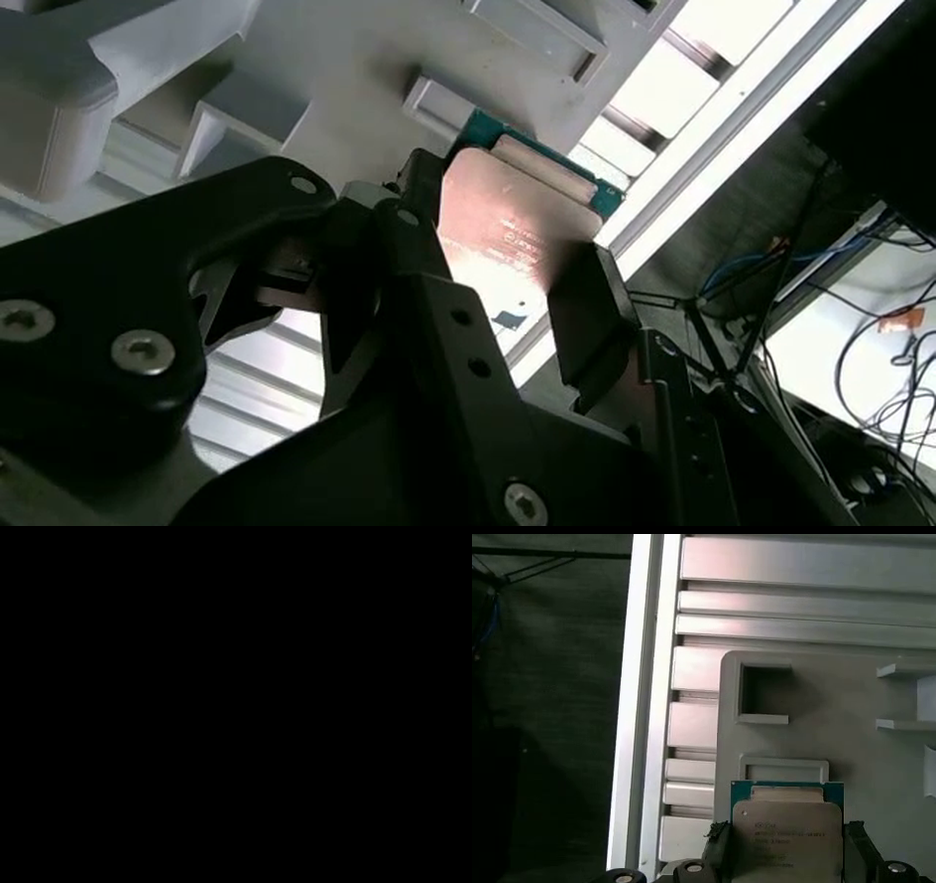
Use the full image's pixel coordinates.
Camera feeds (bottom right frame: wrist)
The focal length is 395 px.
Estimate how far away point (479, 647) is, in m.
1.141
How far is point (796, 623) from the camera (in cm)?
27.9
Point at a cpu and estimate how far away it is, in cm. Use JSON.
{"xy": [785, 831], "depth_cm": 15.1}
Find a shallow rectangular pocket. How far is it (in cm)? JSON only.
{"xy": [784, 770], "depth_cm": 25.7}
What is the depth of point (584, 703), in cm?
112.1
